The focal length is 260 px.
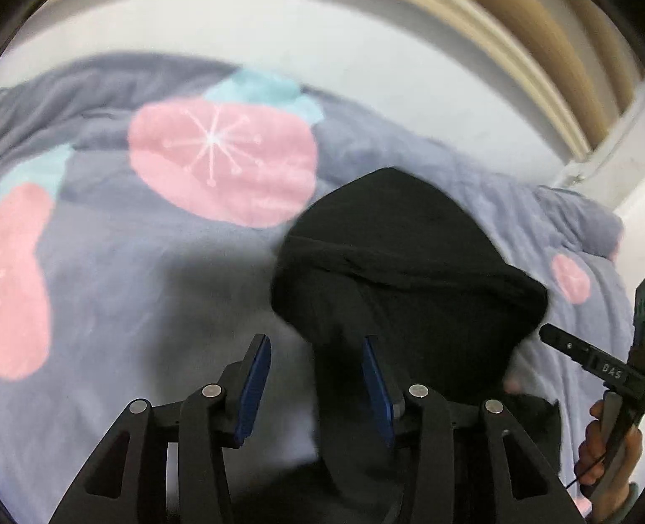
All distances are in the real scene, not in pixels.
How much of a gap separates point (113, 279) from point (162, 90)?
25.6cm

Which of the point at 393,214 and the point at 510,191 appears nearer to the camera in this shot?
the point at 393,214

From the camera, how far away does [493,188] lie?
0.386 m

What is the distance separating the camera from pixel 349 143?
0.929 feet

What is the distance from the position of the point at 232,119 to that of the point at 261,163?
0.070m

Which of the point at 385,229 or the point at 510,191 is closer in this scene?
the point at 385,229

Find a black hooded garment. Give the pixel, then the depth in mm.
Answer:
(407, 281), 156 mm

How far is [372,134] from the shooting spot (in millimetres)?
308

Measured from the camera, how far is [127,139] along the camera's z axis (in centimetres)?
19.9

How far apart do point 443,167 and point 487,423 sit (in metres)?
0.365

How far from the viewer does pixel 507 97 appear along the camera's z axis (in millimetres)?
324

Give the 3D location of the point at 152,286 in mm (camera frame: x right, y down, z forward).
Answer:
(-124, 16, 160)

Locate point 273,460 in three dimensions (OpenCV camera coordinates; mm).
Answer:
(-31, 127, 129)

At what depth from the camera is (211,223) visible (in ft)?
0.670

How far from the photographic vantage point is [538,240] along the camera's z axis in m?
0.386

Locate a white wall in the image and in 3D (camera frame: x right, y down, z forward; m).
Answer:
[323, 51], at (0.003, -0.305, 0.283)

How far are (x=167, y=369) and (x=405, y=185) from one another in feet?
0.818

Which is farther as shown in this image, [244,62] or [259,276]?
[244,62]

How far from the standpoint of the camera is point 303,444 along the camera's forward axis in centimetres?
14.2

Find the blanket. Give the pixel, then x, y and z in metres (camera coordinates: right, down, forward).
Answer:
(114, 289), at (-0.152, 0.018, 0.145)
